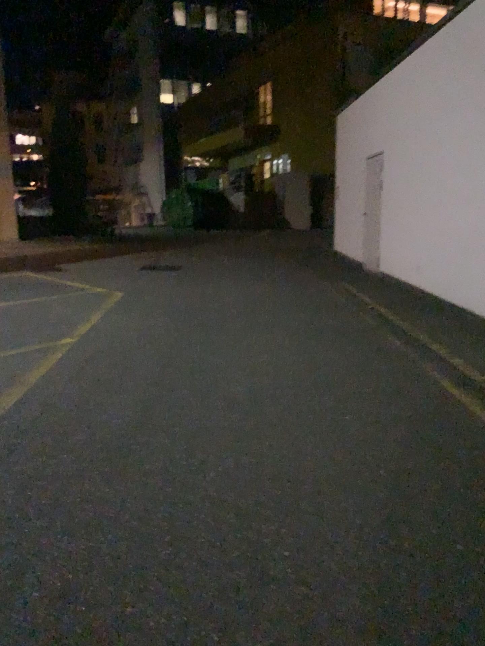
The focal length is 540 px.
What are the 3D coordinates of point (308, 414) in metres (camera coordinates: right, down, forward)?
(0.45, 0.66, 3.65)

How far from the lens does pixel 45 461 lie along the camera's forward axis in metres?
2.96

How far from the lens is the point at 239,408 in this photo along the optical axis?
373cm

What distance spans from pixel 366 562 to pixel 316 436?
1178mm

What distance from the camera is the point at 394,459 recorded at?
303 centimetres

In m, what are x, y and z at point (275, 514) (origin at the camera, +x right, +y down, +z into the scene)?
(0.16, 0.92, 2.48)

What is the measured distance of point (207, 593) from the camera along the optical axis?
1.99 meters

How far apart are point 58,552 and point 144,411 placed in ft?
4.94

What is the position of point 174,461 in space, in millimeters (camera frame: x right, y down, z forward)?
(-370, 804, 2973)

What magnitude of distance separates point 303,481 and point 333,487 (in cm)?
16

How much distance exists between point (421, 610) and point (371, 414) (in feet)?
5.95

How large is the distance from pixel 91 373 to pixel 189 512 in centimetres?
221

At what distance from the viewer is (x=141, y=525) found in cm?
239

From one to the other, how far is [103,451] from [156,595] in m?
1.23

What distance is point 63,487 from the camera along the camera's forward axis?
2707 millimetres

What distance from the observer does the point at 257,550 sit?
2.23m

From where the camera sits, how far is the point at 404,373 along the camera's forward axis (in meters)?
4.47

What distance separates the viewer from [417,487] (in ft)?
9.00
